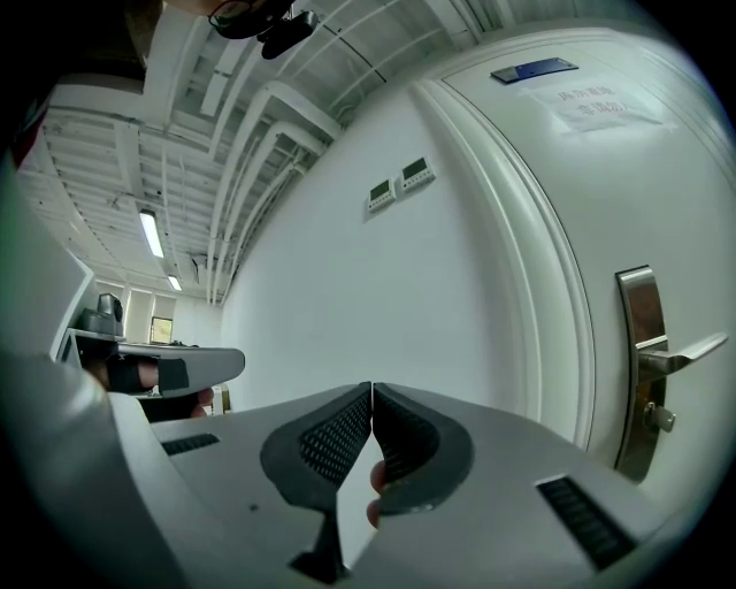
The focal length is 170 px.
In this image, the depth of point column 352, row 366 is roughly 16.4 inches.
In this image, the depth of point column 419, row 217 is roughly 14.6 inches.
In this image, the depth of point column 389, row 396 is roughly 3.4 inches.
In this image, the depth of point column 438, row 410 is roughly 2.6 inches.
